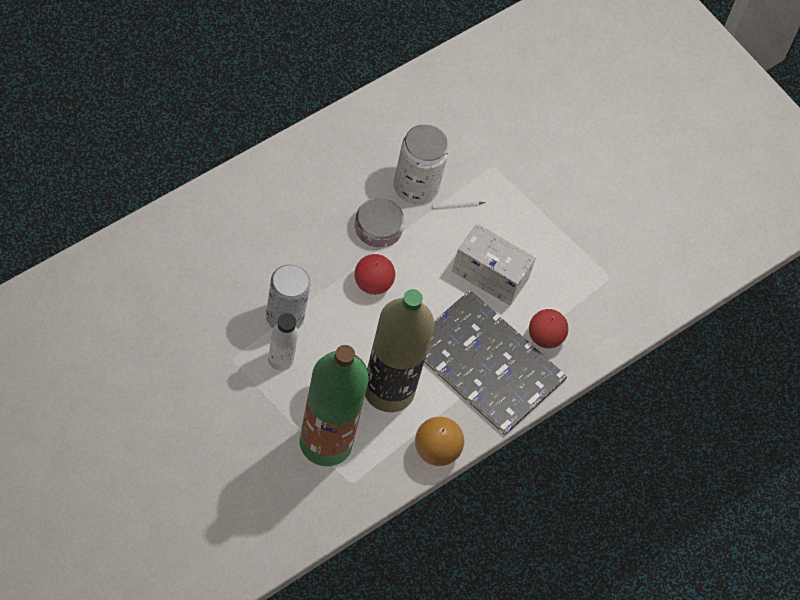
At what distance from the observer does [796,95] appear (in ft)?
16.522

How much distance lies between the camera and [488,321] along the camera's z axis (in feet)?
12.192

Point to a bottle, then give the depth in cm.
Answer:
(283, 343), 355.4 cm

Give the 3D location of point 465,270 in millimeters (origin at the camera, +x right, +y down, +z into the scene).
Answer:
(112, -51, 3744)

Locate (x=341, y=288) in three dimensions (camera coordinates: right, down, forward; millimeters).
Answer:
(-100, -20, 3728)

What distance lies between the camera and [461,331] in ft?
12.139

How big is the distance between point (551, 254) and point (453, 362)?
0.293 m

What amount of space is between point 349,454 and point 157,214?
0.553 m

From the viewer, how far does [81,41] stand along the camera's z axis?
4.862m

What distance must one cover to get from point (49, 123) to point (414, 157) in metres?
1.307

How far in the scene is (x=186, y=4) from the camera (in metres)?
4.948

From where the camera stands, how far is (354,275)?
12.161 feet

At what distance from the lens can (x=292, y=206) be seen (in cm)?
379.7

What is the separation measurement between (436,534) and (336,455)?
2.940ft

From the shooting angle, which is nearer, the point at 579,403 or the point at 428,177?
the point at 428,177

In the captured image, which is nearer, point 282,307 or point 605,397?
point 282,307

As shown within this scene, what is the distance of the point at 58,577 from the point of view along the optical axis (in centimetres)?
340.8

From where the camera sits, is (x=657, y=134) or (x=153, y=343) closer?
(x=153, y=343)

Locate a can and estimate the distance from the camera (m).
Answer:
[379,222], 3.761 m
